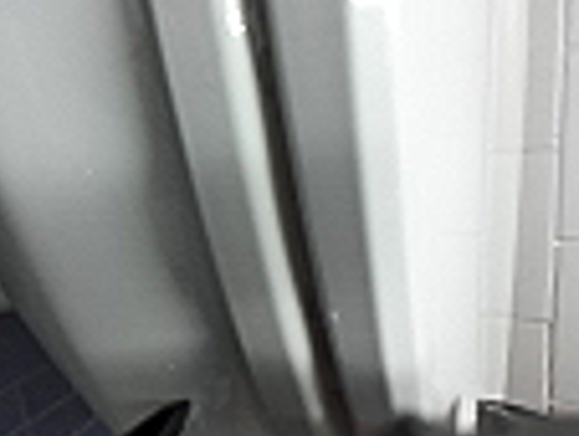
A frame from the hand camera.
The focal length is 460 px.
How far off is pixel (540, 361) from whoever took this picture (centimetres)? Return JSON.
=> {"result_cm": 45.3}
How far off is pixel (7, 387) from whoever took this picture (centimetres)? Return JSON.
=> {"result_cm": 46.5}
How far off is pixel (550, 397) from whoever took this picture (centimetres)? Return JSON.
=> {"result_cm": 45.5}
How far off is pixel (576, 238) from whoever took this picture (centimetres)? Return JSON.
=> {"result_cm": 42.2}
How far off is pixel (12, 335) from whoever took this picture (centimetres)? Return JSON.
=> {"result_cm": 47.3}
